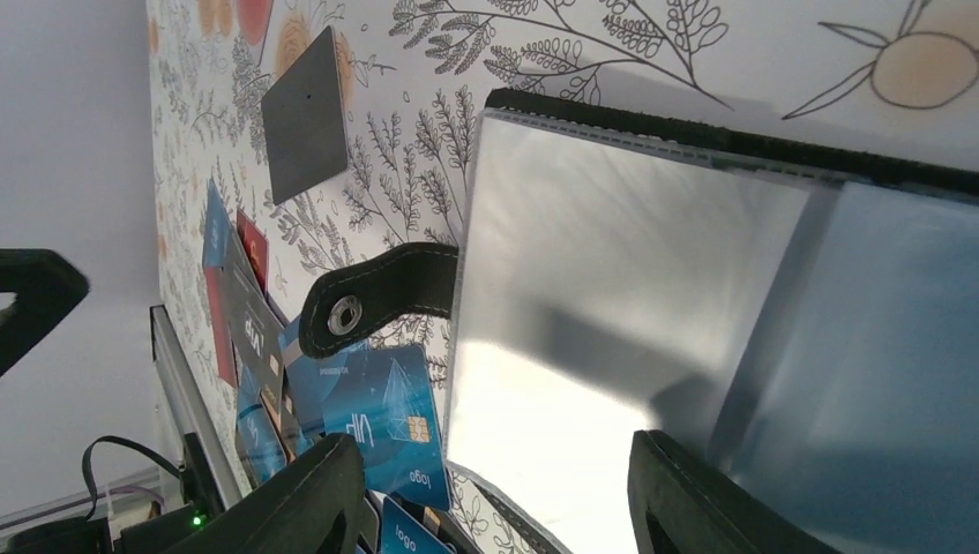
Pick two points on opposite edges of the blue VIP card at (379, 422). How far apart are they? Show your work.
Physical size ≈ 5.3 cm
Edge pixels: (368, 349), (391, 493)
Apparent size = √((391 − 368)² + (493 − 349)²) = 146 px
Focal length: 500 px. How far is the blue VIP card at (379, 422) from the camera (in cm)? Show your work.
Distance = focal length × physical size / apparent size = 500 × 5.3 / 146 = 18.2 cm
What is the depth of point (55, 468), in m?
0.63
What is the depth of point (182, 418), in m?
0.52
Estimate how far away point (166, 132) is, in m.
0.43
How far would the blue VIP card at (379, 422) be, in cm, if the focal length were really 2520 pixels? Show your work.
Distance = focal length × physical size / apparent size = 2520 × 5.3 / 146 = 91.5 cm
